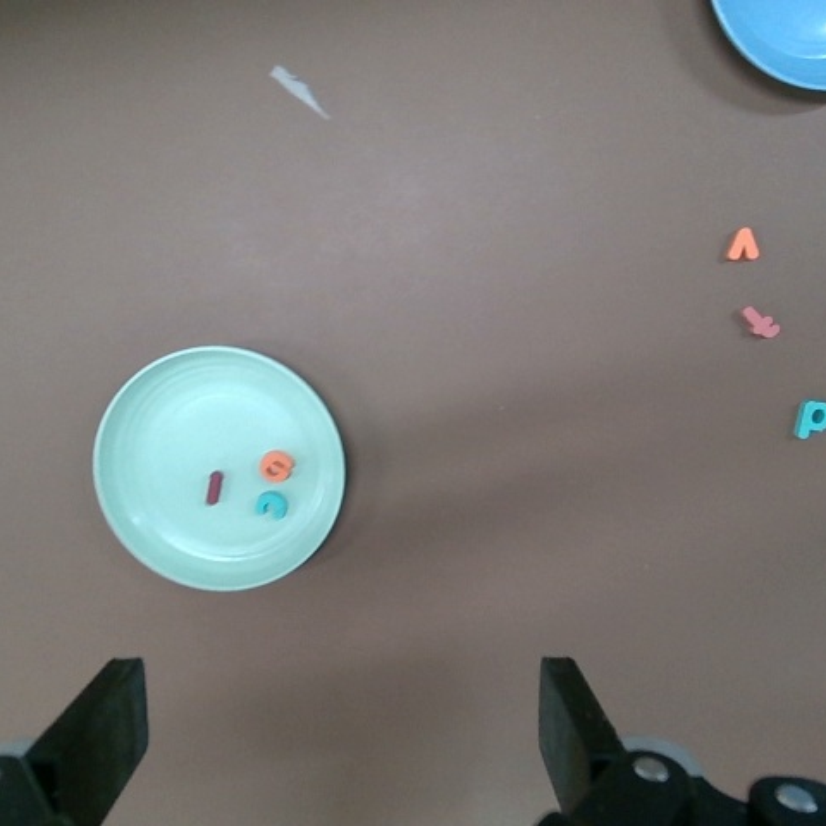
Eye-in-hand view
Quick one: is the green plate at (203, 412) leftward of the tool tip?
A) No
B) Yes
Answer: B)
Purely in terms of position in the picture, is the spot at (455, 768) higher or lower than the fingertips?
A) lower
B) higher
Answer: A)
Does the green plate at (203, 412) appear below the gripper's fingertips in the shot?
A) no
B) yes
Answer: A)
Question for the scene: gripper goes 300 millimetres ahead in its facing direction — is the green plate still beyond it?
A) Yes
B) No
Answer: A)
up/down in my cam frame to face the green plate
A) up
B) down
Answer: A)
